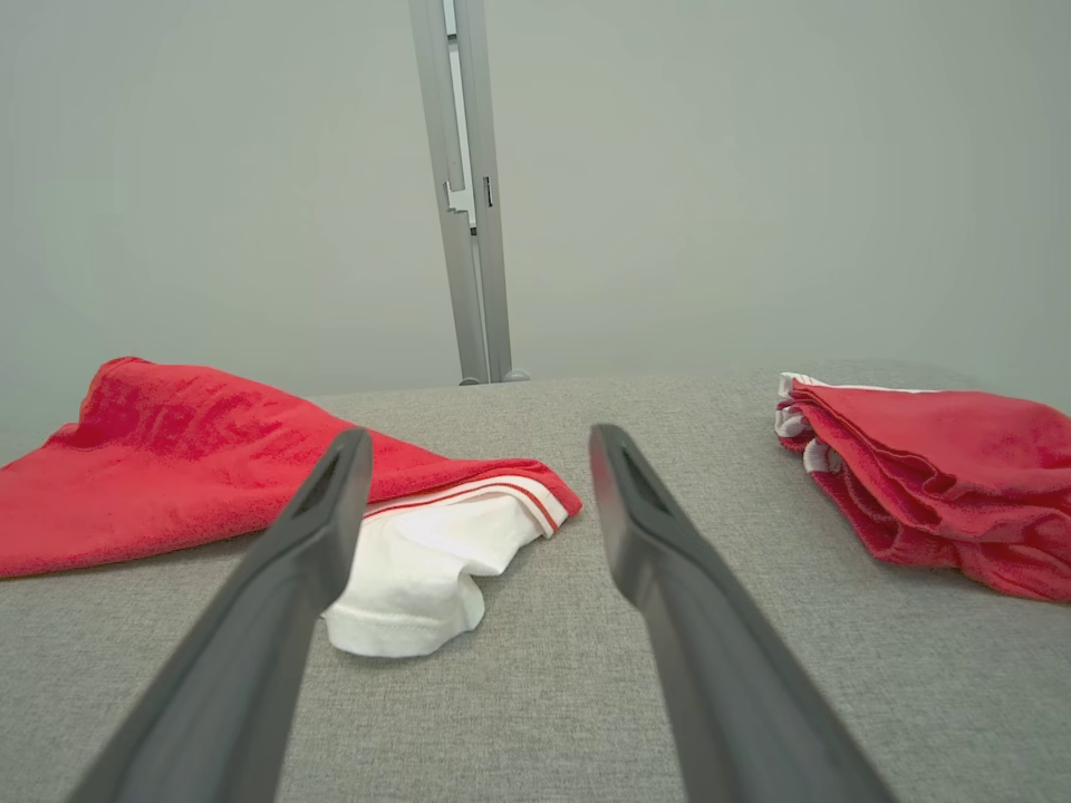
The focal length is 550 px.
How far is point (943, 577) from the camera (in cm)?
24.0
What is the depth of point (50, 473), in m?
0.38
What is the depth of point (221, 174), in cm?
69.4
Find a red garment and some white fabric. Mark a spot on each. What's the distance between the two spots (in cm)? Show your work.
Red garment: at (974, 486), depth ≈ 21.4 cm
White fabric: at (447, 537), depth ≈ 25.5 cm
Difference across the image ≈ 21.5 cm
Depth difference = 25.5 - 21.4 = 4.1 cm
Distance = √(difference across the image² + depth difference²) = √(21.5² + 4.1²) = 21.9 cm
